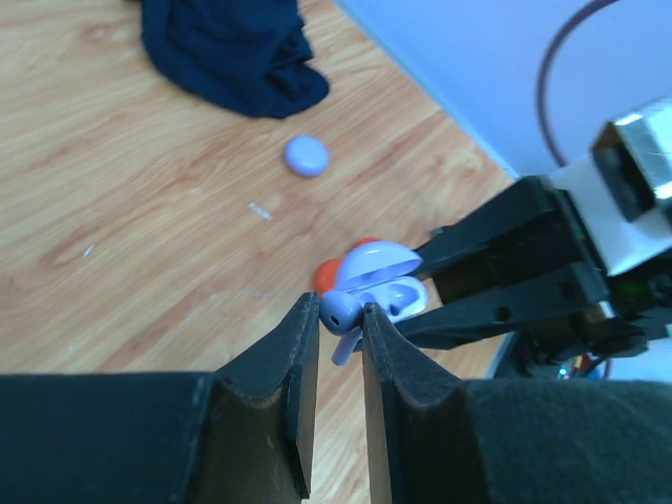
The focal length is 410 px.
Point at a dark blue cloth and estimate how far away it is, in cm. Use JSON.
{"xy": [232, 54], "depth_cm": 42.1}
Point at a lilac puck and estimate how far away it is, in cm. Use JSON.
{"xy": [307, 156], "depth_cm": 45.1}
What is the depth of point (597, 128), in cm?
61.9
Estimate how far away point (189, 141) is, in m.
0.418
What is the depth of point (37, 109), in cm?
36.4
